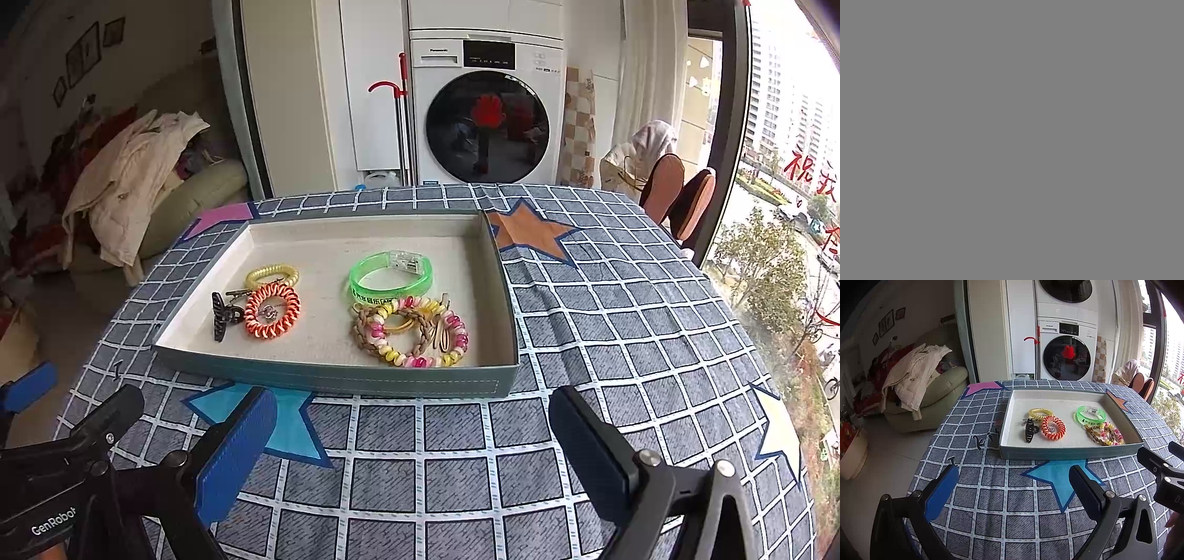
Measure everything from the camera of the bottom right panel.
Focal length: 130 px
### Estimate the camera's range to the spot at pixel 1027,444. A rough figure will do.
0.24 meters

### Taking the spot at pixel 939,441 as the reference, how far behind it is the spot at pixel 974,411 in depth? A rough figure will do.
0.08 meters

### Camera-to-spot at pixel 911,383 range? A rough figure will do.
0.72 meters

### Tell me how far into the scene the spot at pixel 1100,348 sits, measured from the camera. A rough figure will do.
0.99 meters

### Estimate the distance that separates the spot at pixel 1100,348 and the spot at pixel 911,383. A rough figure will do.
1.76 meters

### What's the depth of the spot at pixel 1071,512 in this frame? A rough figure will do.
0.14 meters

